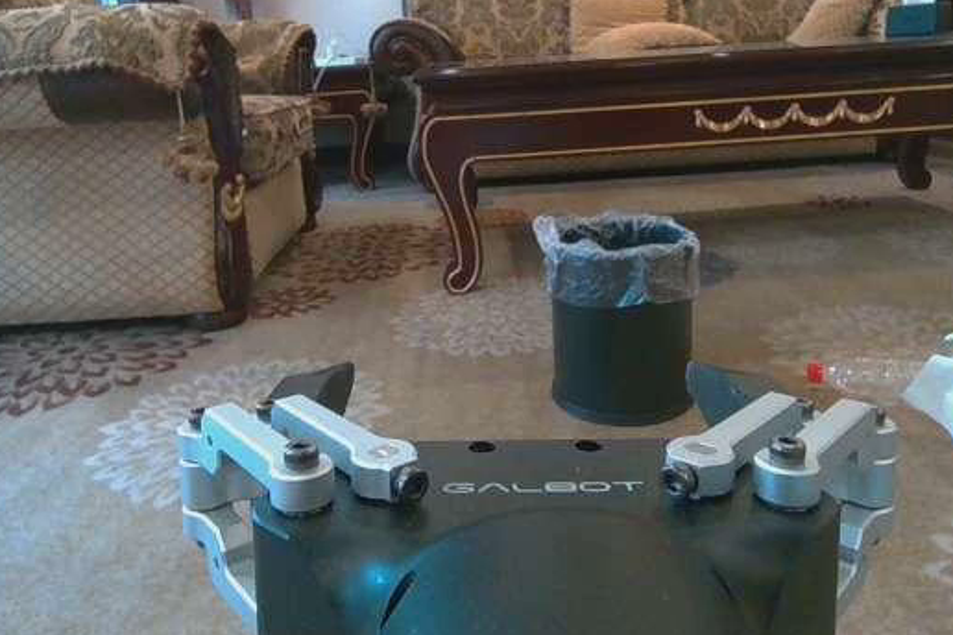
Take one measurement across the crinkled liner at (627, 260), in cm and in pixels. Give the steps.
Real size ≈ 21.9 cm
Edges: (545, 260), (697, 260)
Size in the image = 697 - 545 = 152 px
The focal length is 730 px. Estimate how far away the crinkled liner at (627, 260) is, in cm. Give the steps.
Distance from the camera = focal length × real size / size in the image = 730 × 21.9 / 152 = 105.2 cm
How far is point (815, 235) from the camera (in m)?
1.965
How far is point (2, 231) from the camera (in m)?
1.451
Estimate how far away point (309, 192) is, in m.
2.297
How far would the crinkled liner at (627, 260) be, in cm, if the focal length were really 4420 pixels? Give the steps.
Distance from the camera = focal length × real size / size in the image = 4420 × 21.9 / 152 = 636.8 cm
